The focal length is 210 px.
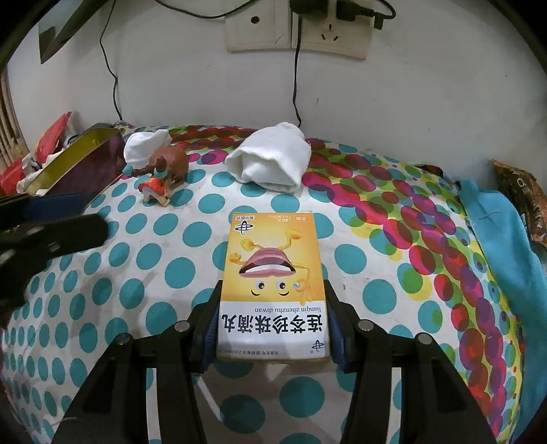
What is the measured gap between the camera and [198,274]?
0.437ft

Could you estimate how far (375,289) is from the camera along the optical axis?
123 millimetres

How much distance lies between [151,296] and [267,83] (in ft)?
0.86

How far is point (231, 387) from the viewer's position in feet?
0.29

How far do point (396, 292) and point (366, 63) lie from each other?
0.23 m

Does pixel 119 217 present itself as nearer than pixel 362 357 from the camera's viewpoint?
No

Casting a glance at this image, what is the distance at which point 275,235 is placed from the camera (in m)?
0.12

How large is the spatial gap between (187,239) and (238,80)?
219 millimetres

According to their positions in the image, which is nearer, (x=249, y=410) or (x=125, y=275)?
(x=249, y=410)

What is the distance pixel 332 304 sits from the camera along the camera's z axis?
0.09 metres

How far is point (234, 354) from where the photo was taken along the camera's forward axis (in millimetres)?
78

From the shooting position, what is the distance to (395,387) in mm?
81

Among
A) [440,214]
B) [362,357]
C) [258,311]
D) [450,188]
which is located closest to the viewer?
[362,357]

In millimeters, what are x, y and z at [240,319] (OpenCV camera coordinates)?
(-15, 39, 87)

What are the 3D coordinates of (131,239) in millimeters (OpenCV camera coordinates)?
(-123, 6, 152)

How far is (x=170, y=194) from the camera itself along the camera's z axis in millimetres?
186

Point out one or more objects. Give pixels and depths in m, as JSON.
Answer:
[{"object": "polka-dot bed cover", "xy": [103, 290], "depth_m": 0.121}, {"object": "yellow medicine box", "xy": [274, 283], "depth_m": 0.098}]
